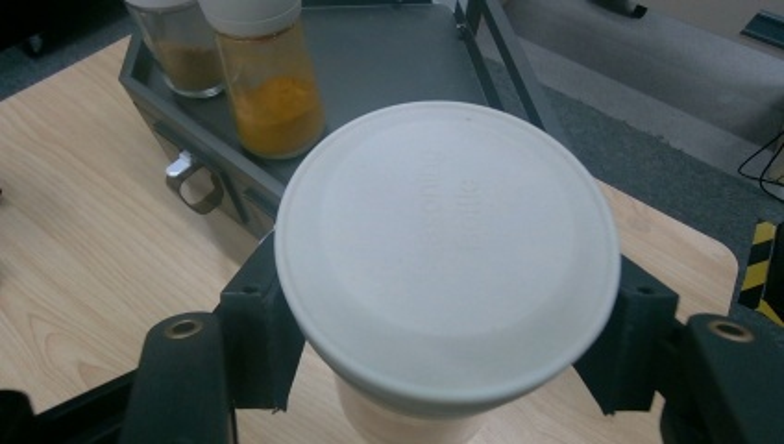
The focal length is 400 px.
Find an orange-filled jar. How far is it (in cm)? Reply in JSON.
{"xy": [257, 24], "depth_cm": 20.1}
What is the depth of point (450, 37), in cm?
37.3
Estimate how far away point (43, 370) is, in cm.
30.8
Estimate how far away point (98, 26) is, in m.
1.45
